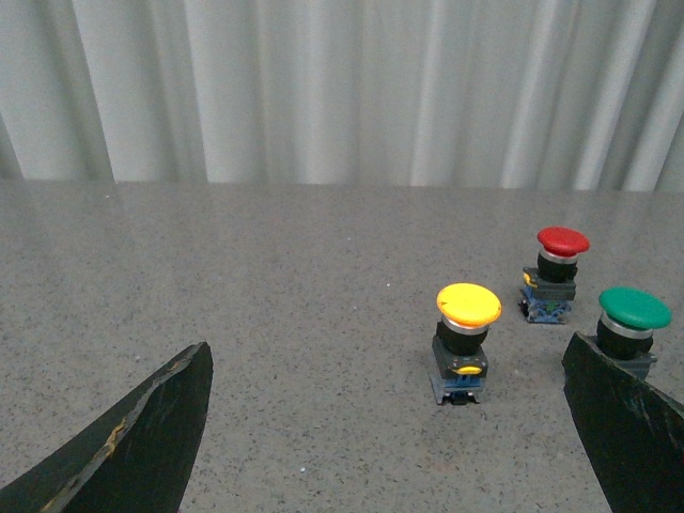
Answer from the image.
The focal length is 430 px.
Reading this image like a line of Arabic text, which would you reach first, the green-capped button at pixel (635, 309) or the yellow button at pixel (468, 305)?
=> the green-capped button
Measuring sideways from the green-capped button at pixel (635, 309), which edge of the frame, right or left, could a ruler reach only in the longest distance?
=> left
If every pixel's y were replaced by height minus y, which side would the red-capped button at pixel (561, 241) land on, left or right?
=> right
